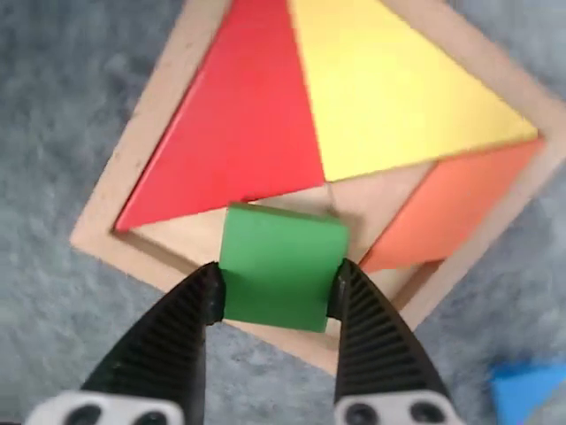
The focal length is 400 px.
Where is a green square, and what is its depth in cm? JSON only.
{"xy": [281, 256], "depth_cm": 12.7}
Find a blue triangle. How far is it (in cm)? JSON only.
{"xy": [522, 387], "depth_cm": 17.6}
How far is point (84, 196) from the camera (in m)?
0.140
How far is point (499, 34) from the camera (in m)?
0.130
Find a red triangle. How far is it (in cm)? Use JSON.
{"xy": [239, 142], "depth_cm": 13.4}
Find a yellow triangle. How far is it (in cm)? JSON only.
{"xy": [393, 102], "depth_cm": 13.3}
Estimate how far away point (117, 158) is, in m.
0.132
